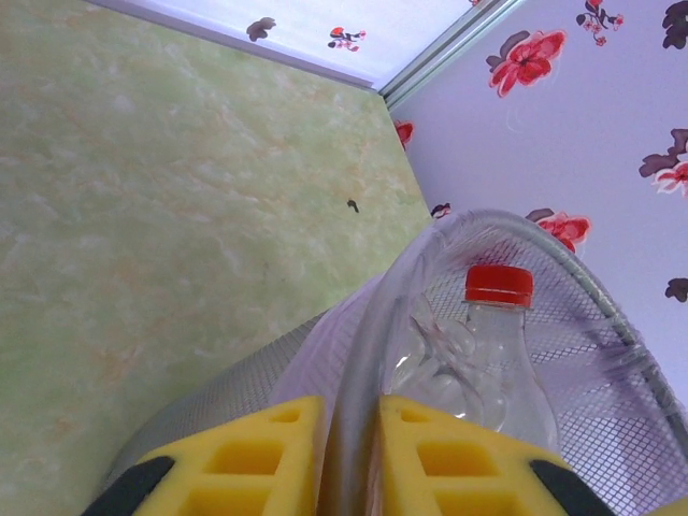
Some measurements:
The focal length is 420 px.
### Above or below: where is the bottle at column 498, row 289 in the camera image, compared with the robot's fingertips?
above

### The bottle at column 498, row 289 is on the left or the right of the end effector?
right

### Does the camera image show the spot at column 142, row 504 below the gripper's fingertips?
yes

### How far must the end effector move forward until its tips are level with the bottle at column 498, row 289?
6.1 cm

